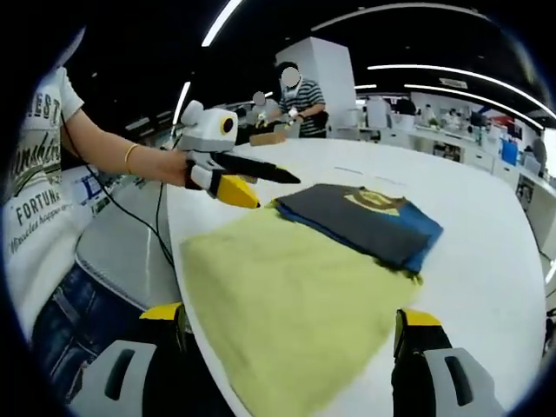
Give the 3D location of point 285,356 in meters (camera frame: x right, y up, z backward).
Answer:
(-0.002, -0.130, -0.147)

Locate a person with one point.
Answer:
(39, 200)

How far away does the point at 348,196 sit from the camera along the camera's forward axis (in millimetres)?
406

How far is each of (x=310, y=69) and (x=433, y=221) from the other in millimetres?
3160

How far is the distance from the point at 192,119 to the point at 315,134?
1.599m

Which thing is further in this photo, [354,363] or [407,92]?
[407,92]

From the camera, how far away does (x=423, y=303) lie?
160 mm

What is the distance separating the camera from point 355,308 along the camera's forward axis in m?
0.181

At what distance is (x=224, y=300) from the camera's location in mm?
217

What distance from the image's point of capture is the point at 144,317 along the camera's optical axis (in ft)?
0.226

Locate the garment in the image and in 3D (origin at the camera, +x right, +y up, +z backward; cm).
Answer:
[356, 221], at (12.4, 0.4, -31.5)

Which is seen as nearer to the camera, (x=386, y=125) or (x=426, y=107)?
(x=386, y=125)

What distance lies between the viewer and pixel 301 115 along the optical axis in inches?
58.75

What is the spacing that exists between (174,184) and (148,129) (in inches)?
224.42

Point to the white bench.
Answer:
[486, 261]

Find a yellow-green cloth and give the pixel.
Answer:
(287,304)

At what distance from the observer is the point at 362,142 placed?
1.028m

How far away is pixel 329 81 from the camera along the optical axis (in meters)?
2.314

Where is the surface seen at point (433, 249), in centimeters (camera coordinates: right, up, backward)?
(23.5, -4.1, -22.6)

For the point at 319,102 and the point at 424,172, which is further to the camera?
the point at 319,102

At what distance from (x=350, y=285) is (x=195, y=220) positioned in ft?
1.307
